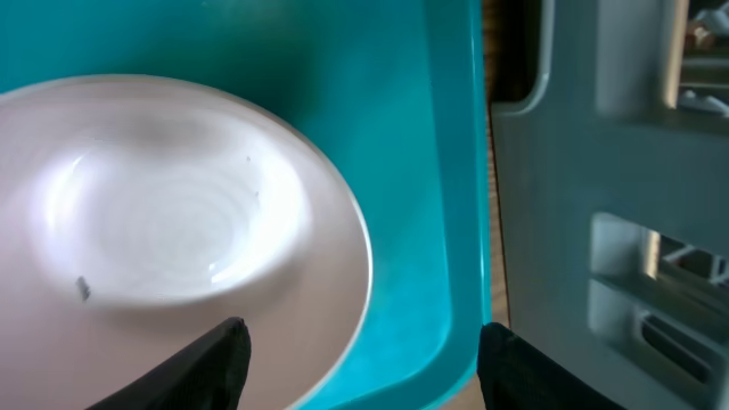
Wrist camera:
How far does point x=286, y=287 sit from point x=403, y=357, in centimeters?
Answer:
approx. 8.7 cm
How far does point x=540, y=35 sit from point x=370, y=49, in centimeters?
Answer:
approx. 6.0 cm
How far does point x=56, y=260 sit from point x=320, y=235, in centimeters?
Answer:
approx. 9.3 cm
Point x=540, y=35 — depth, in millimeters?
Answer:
approx. 127 mm
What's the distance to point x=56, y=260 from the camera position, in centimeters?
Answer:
approx. 12.9 cm
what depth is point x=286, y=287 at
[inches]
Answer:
approx. 6.1 in
